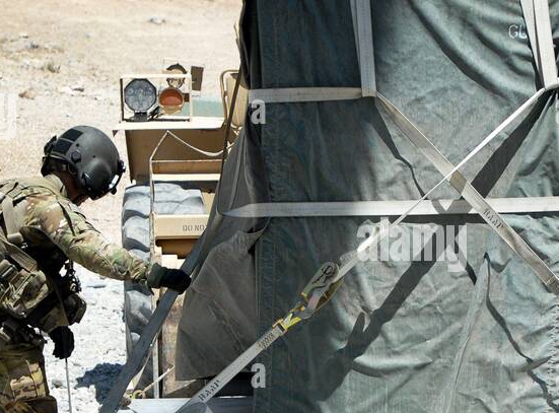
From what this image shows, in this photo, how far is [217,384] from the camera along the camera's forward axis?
4.75 metres

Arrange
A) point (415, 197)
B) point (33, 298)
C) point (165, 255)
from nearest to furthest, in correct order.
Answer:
point (415, 197)
point (33, 298)
point (165, 255)

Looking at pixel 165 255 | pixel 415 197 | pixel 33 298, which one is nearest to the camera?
pixel 415 197

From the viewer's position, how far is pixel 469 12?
4.68m

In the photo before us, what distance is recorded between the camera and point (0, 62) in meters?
21.9

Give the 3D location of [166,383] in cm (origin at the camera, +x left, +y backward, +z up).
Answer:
(62, -719, -97)

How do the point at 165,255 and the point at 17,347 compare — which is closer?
the point at 17,347

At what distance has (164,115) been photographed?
29.6ft

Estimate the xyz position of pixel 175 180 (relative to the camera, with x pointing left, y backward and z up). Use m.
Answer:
(0.69, -8.79, 0.17)

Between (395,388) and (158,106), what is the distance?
4.74m

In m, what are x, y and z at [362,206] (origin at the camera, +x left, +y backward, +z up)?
(-0.30, -4.67, 0.00)

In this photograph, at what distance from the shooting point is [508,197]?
4698mm

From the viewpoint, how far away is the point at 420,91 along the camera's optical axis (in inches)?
185

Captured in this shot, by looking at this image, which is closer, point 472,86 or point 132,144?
point 472,86

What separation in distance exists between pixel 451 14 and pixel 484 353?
4.06 ft

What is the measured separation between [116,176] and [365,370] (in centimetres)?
168

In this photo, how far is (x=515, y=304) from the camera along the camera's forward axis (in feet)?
15.4

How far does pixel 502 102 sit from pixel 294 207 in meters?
0.84

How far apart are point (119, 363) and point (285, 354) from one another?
4.68 m

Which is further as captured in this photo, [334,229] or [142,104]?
[142,104]

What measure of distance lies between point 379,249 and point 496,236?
0.43 meters

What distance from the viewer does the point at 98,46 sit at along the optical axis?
23886 millimetres

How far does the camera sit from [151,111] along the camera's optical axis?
9047 mm
